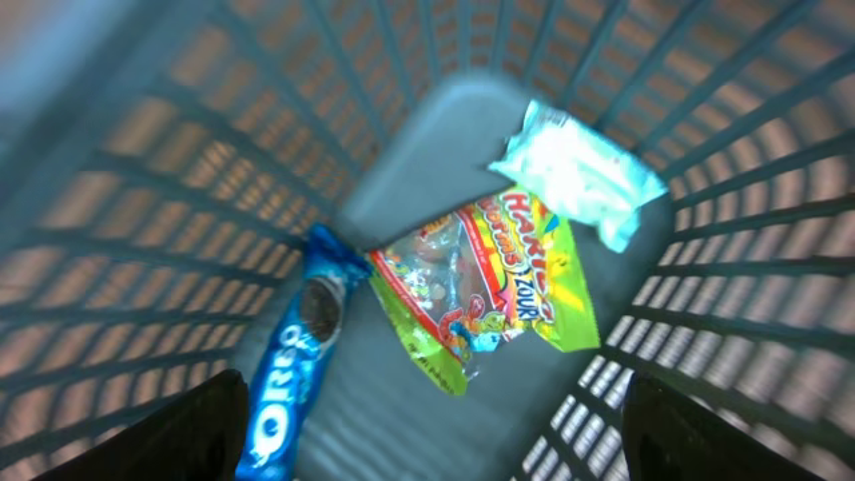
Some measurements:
**Question:** How far left or right of the fingertips is the grey basket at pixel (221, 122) in centimeters?
**Answer:** It's 10 cm to the left.

**Question:** Vertically, in the gripper's view, how far is the grey basket from the jaws' center line in centimeters?
**Answer:** Nudge it 3 cm up.

**Question:** Forward distance along the tool axis, fingertips to the grey basket in centimeters?
**Answer:** The grey basket: 14 cm.

**Question:** Going 20 cm along the direction the fingers point: short of the blue packet at pixel (286, 381) still? (Y/N)
**Answer:** N

**Question:** What lateral offset separates the blue packet at pixel (286, 381) from the gripper's fingertips in centimeters?
**Answer:** Around 10 cm to the left.

